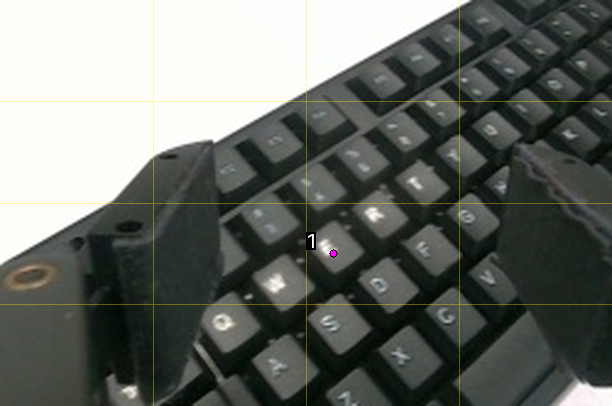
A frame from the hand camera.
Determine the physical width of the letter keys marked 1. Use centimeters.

Looks like 1.3 centimetres.

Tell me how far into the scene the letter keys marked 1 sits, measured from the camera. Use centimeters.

It's roughly 15.7 centimetres from the lens.

